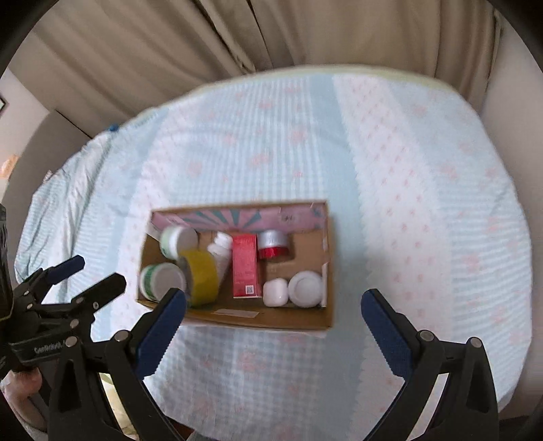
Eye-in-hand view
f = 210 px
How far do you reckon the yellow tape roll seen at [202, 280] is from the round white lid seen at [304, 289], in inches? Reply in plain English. Straight-line distance, the yellow tape roll seen at [202, 280] to the round white lid seen at [304, 289]: 6.2 inches.
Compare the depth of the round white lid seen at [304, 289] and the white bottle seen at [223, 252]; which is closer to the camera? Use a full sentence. Of the white bottle seen at [223, 252] and the round white lid seen at [304, 289], the one nearer the lens is the round white lid.
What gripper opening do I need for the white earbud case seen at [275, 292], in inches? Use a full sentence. Width-wise, the white earbud case seen at [275, 292] comes in at 1.6 inches.
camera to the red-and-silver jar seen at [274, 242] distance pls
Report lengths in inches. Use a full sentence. The range from the camera to the red-and-silver jar seen at [274, 242] is 13.0 inches.
